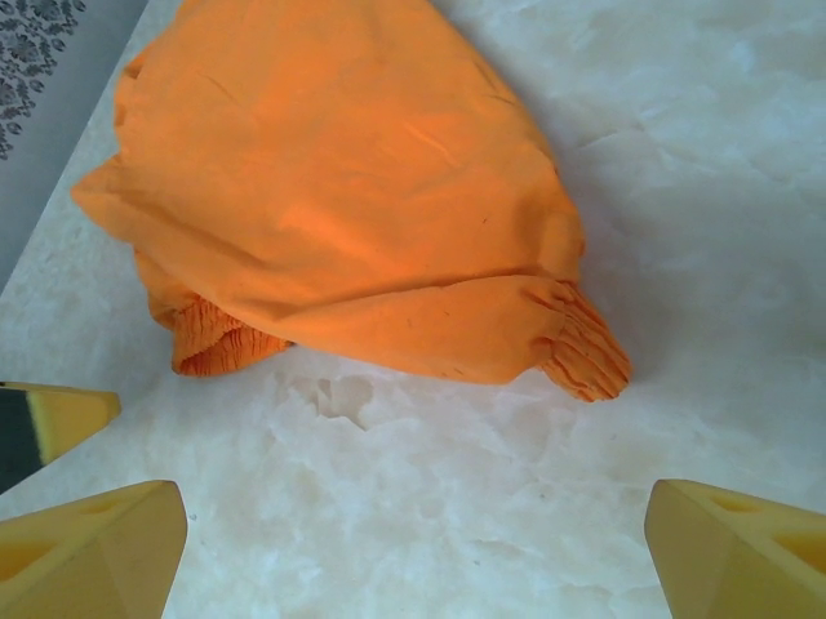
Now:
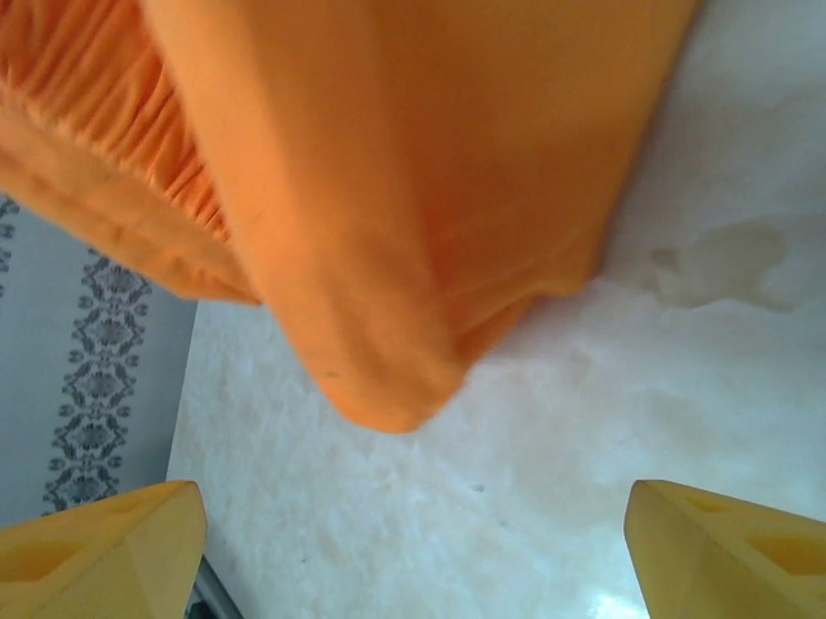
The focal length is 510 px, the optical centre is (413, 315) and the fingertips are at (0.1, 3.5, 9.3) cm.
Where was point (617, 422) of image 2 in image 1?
[279, 480]
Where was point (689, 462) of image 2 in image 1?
[307, 509]
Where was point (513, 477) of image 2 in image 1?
[215, 511]
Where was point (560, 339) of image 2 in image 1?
[263, 422]
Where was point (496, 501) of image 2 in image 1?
[202, 526]
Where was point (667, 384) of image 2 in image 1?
[308, 461]
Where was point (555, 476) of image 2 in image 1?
[240, 511]
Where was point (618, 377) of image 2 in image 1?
[286, 451]
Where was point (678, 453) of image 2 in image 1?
[303, 503]
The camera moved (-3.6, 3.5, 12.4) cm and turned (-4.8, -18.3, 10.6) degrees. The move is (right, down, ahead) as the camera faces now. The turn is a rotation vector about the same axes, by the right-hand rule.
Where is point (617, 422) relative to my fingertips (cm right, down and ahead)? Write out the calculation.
Same point in image 1: (279, 480)
Lens distortion: small
Corrected for the turn = (279, 480) rotated by (4.8, 18.3, -10.6) degrees = (472, 437)
Shift in x = 472 − 617 = -145 px
Pixels from centre = 472 − 413 = 59 px
Depth = (focal length × move right − pixels from centre × move ahead) ÷ shift = (510 × (-3.6) − 59 × 12.4) ÷ (-145) = (-1836 − 731.6) ÷ (-145) = -2567.6 ÷ (-145) = 17.7 cm
Right of the camera = (x − centre x) × depth ÷ focal length = (617 − 413) × 17.7 ÷ 510 = 7.1 cm
Down from the camera = (y − centre y) × depth ÷ focal length = (422 − 315) × 17.7 ÷ 510 = 3.7 cm
From the fingertips = (right, down, depth) − fingertips = (7.1, 3.7, 17.7) − (0.1, 3.5, 9.3) = (7.0, 0.2, 8.4) cm
Between the fingers? no
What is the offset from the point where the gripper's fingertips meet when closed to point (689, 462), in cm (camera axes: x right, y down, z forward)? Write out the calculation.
Same point in image 1: (307, 509)
Lens distortion: small
Corrected for the turn = (307, 509) rotated by (4.8, 18.3, -10.6) degrees = (504, 461)
Shift in x = 504 − 689 = -185 px
Pixels from centre = 504 − 413 = 91 px
Depth = (focal length × move right − pixels from centre × move ahead) ÷ shift = (510 × (-3.6) − 91 × 12.4) ÷ (-185) = (-1836 − 1128.4) ÷ (-185) = -2964.4 ÷ (-185) = 16.0 cm
Right of the camera = (x − centre x) × depth ÷ focal length = (689 − 413) × 16.0 ÷ 510 = 8.7 cm
Down from the camera = (y − centre y) × depth ÷ focal length = (462 − 315) × 16.0 ÷ 510 = 4.6 cm
From the fingertips = (right, down, depth) − fingertips = (8.7, 4.6, 16.0) − (0.1, 3.5, 9.3) = (8.6, 1.1, 6.7) cm
Between the fingers? no
